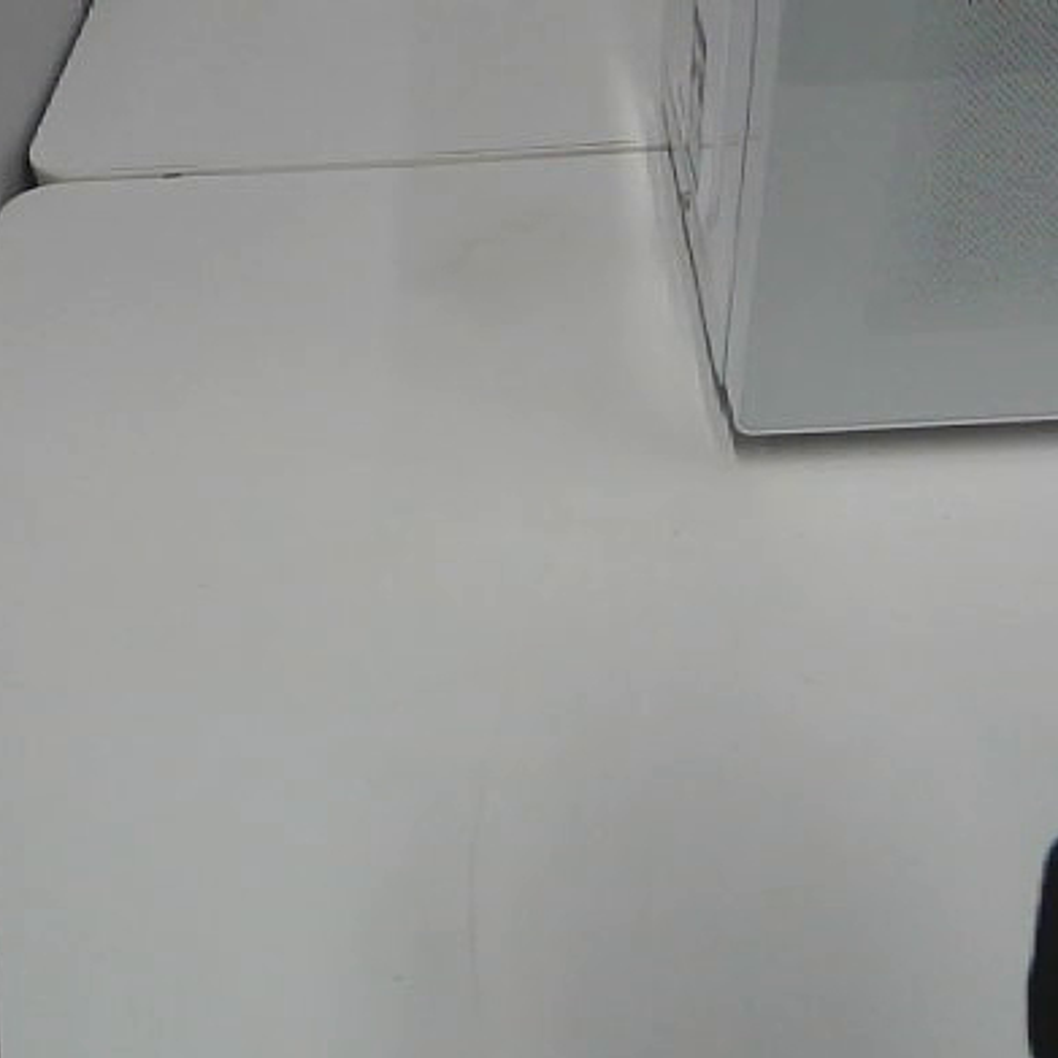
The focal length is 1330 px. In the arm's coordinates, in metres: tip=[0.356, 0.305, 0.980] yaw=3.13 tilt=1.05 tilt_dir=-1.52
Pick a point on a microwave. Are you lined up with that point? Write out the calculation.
Microwave: at (967, 209)
Where the gripper would land if lowered straight down: below the image
Gap right in the image ~ 0.153 m
Gap up in the image ~ 0.350 m
Image right, in the arm's axes = (cos(yaw), sin(yaw)) = (cos(3.13), sin(3.13)) = (-1.000, 0.012)
Image up, in the arm's axes = (-sin(yaw), cos(yaw)) = (-0.012, -1.000)
Move = gap right * image right + gap up * image up = 0.153 * (-1.000, 0.012) + 0.350 * (-0.012, -1.000) = (-0.157, -0.348) m
New position = tip + move = (0.356, 0.305) + (-0.157, -0.348) = (0.199, -0.043) m
Distance to move = sqrt((-0.157)**2 + (-0.348)**2) = 0.382 m
Lined up (within 0.02 m)? 0.382 >= 0.02, so no
